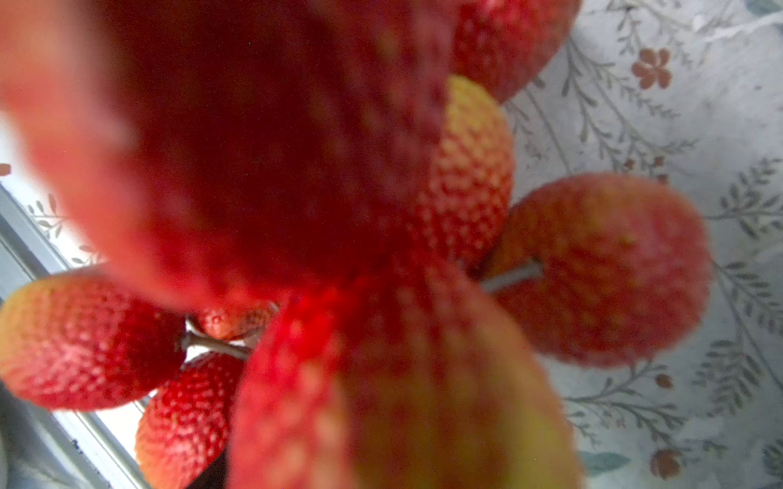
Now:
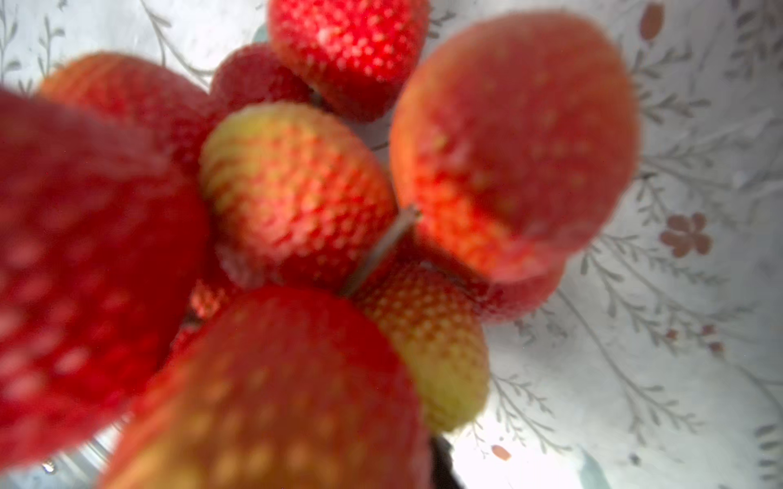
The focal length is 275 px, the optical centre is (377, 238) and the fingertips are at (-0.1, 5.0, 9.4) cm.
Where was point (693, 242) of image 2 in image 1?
[657, 77]
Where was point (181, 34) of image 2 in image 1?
out of view
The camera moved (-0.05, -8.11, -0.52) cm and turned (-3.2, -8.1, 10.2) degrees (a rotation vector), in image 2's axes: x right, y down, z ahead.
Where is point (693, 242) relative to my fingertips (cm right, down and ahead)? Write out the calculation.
Match in image 1: (657, 77)
Lens distortion: small
Corrected for the turn = (657, 77) rotated by (3.2, 8.1, -10.2) degrees = (721, -38)
Parallax in y = -38 - 242 = -280 px
Pixels from centre = -38 - 238 = -276 px
Depth = (focal length * move down - pixels from centre * move ahead) / parallax = (275 * (-8.11) - (-276) * (-0.52)) / (-280) = (-2230.25 - 143.52) / (-280) = -2373.77 / (-280) = 8.5 cm
Right of the camera = (x - centre x) * depth / focal length = (693 - 377) * 8.5 / 275 = 9.8 cm
Down from the camera = (y - centre y) * depth / focal length = (242 - 238) * 8.5 / 275 = 0.1 cm
From the fingertips = (right, down, depth) - fingertips = (9.8, 0.1, 8.5) - (-0.1, 5.0, 9.4) = (9.9, -4.9, -0.9) cm
If I closed now, would that point be between the fingertips? no
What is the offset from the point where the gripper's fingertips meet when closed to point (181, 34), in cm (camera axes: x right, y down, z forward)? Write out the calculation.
Match in image 1: out of view, so can't triangulate
Depth ~ 11.5 cm
Right of the camera ~ -8.2 cm
Down from the camera ~ -8.0 cm
From the fingertips = (right, down, depth) - fingertips = (-8.2, -8.0, 11.5) - (-0.1, 5.0, 9.4) = (-8.1, -13.0, 2.1) cm
If I closed now, would that point be between the fingertips? no
